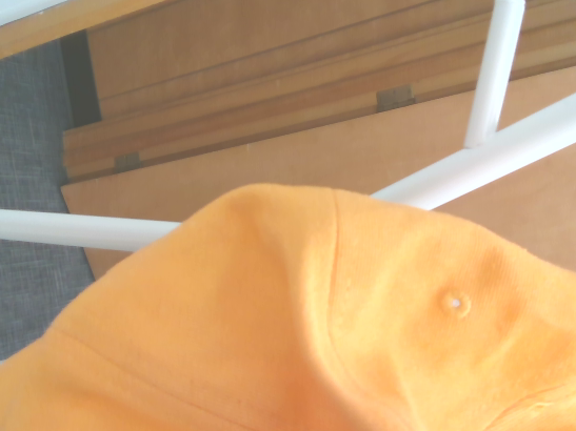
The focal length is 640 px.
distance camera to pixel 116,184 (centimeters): 190
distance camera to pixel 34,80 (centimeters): 189
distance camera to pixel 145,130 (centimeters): 188
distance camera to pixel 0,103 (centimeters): 177
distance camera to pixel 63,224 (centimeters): 36
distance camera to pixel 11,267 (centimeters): 175
